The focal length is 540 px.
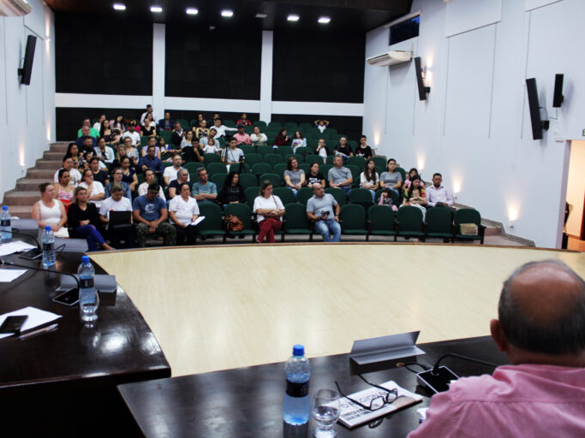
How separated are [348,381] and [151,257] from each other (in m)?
3.38

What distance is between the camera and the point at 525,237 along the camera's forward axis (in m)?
8.70

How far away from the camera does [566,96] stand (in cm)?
774

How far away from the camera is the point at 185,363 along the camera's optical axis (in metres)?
2.96

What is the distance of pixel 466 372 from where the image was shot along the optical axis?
2.00m

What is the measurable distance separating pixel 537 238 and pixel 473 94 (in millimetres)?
3070

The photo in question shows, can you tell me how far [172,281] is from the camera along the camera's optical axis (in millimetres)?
4282

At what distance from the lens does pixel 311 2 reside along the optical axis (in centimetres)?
1188

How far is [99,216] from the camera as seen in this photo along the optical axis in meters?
6.79

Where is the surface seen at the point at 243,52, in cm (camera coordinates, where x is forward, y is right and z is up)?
(1512, -137, 467)

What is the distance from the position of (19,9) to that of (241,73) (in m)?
7.62

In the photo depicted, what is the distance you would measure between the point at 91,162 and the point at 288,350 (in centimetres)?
636

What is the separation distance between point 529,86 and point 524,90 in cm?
50

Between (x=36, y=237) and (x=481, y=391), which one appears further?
(x=36, y=237)

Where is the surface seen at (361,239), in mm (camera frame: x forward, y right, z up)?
(8477, 1089, -329)

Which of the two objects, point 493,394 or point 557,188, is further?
point 557,188

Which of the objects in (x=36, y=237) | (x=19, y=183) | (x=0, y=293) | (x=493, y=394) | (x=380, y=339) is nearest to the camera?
(x=493, y=394)

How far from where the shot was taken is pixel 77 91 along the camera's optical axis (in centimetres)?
1401

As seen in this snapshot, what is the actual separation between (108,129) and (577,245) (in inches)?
370

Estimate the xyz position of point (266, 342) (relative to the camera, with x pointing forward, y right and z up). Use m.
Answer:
(3.22, -0.15, -0.74)

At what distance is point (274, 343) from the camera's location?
3202 millimetres

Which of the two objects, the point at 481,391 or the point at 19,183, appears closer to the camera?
the point at 481,391

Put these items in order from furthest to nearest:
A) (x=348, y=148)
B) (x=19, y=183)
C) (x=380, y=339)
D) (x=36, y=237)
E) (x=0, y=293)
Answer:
1. (x=348, y=148)
2. (x=19, y=183)
3. (x=36, y=237)
4. (x=0, y=293)
5. (x=380, y=339)
